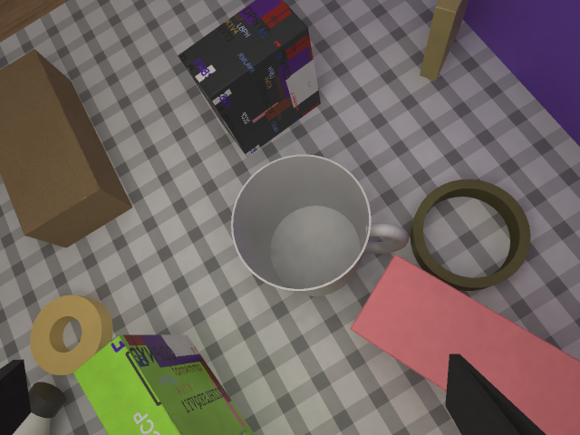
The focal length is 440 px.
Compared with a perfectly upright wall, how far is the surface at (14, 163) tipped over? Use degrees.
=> 90
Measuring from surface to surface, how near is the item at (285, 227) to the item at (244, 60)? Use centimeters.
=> 6.9
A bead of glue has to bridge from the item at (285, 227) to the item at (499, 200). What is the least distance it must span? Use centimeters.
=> 1.9
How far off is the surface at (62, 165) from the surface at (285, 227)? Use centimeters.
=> 21.0
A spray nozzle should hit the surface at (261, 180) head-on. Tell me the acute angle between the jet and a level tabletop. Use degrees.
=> 3
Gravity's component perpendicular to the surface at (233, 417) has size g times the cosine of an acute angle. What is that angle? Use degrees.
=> 90
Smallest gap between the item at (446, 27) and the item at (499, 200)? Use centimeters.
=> 11.1
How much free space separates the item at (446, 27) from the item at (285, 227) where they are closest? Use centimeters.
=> 15.4
